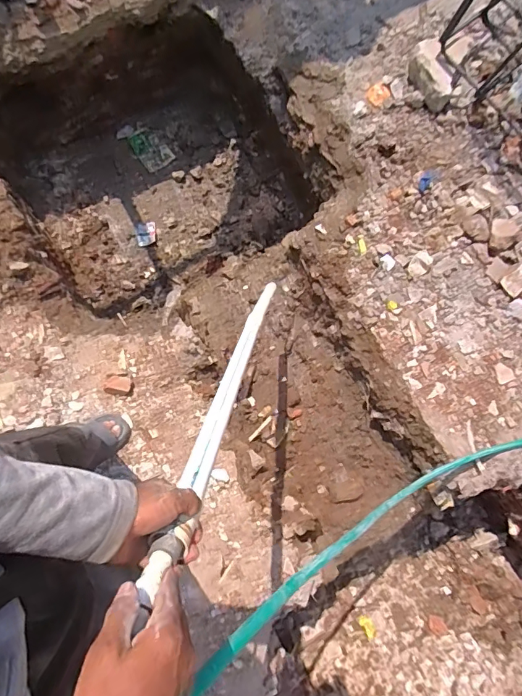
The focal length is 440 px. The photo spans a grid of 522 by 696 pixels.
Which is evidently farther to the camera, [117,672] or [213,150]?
[213,150]

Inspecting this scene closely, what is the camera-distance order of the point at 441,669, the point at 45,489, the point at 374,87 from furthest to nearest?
the point at 441,669
the point at 374,87
the point at 45,489

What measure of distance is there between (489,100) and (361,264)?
1.996 feet

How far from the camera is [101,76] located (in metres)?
1.611

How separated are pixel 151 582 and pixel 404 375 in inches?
41.10

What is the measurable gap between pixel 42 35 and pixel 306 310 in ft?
3.895

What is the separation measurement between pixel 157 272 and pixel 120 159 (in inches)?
19.64

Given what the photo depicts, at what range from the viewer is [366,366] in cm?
133.9

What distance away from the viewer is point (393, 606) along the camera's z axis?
1.753m

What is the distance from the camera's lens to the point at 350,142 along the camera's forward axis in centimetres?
140.5

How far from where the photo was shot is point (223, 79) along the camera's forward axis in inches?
67.64

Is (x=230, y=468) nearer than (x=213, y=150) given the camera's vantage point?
Yes

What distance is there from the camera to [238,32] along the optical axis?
1523 mm

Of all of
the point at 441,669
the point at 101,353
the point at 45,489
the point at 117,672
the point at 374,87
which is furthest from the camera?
the point at 441,669

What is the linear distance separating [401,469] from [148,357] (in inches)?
33.70

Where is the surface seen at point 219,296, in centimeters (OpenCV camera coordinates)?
(-14.2, -17.4, 150.3)

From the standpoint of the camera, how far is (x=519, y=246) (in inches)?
50.81

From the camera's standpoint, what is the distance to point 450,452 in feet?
4.139

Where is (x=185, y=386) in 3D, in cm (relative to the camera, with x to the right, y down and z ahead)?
(-21.7, 11.2, 126.9)

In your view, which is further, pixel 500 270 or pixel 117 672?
pixel 500 270

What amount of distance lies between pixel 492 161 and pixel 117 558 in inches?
56.68

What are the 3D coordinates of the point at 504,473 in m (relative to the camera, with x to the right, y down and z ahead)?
(0.701, 0.363, 1.290)

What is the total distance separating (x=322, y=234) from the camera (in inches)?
54.93
